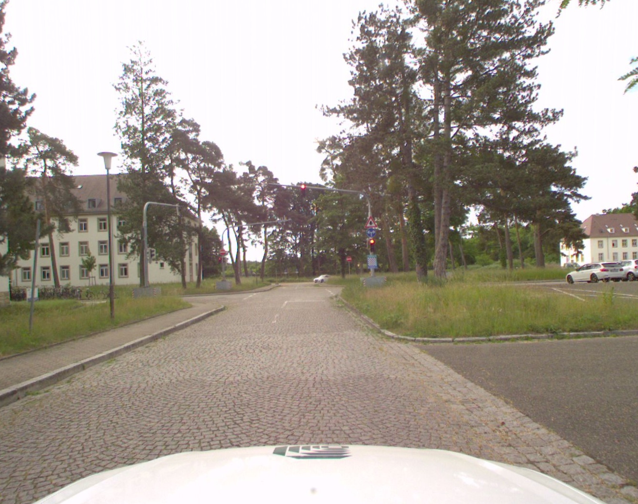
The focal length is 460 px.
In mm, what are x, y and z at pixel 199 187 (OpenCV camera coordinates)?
(-13984, -7361, 53928)

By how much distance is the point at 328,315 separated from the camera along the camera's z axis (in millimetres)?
16903

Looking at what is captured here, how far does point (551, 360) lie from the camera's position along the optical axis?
732cm

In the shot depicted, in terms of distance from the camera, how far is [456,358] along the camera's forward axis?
8051mm

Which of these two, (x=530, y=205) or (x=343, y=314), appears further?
(x=530, y=205)

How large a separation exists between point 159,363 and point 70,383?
1.65 metres

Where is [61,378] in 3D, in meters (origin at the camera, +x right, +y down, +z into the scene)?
(-4.28, 2.08, 7.50)

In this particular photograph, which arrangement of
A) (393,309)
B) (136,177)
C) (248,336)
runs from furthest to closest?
(136,177), (393,309), (248,336)

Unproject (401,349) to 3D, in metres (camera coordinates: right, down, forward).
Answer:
(1.66, 1.95, 9.36)

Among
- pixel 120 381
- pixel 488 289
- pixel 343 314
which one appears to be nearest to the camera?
pixel 120 381

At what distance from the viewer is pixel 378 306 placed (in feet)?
49.5

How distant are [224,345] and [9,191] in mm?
9458

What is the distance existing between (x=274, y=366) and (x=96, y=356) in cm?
408

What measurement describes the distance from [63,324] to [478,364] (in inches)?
419

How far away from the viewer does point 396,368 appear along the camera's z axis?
7.22 meters

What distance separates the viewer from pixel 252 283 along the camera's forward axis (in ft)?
178

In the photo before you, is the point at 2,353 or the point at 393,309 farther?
the point at 393,309

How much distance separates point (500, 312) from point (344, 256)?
49.7 m

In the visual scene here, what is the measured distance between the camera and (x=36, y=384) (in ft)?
22.3

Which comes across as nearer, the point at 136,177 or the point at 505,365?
the point at 505,365

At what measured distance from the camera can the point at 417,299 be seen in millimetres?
13739

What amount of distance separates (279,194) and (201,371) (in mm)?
63692

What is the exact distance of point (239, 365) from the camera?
7749 mm
